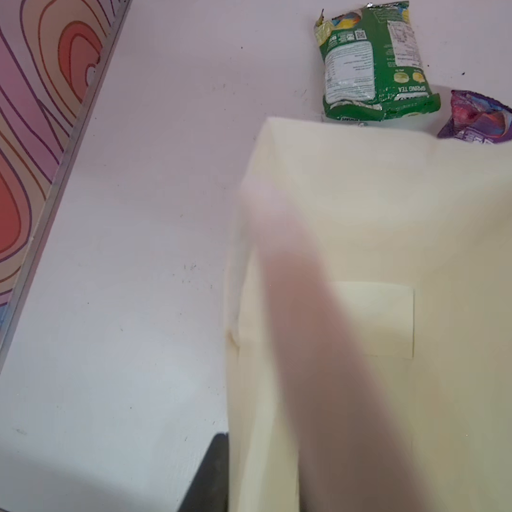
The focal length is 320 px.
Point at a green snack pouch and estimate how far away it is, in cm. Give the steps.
Pixel: (377, 86)
Edge pixels: (325, 70), (418, 55)
Span in the image = sqrt((418 - 325)^2 + (70 - 55)^2) = 94 px
Real span: about 11.0 cm
Distance from the camera = focal length * real span / span in the image = 320 * 11.0 / 94 = 37.4 cm
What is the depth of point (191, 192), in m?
0.40
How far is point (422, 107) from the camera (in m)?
0.37
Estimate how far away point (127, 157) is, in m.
0.41
